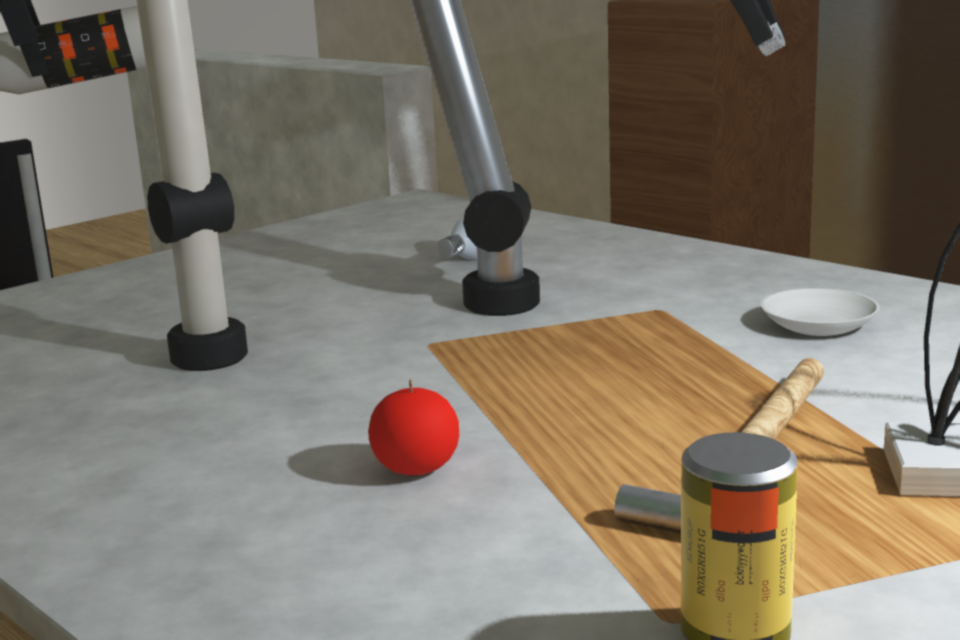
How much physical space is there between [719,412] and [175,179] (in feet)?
1.858

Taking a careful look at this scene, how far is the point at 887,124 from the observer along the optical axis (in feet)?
10.631

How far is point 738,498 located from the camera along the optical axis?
682 mm

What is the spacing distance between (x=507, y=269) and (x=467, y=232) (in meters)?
0.063

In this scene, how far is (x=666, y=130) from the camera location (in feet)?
8.907

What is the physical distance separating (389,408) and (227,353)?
339 millimetres

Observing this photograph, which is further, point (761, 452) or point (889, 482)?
point (889, 482)

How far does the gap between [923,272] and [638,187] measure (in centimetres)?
96.0

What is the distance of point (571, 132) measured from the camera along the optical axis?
4916mm

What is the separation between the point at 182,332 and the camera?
1250mm

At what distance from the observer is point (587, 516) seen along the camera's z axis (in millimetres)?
902

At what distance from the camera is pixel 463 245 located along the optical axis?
5.098 ft

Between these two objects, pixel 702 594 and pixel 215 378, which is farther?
pixel 215 378

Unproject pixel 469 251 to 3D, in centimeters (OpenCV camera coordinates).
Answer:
(-1.3, -8.8, 156.4)

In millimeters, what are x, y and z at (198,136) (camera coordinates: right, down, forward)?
(-275, -179, 1192)

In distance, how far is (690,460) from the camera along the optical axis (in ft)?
2.307

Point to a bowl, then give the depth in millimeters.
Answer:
(819,310), 1310 millimeters

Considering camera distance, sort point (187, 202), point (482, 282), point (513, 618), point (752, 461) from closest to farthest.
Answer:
point (752, 461)
point (513, 618)
point (187, 202)
point (482, 282)
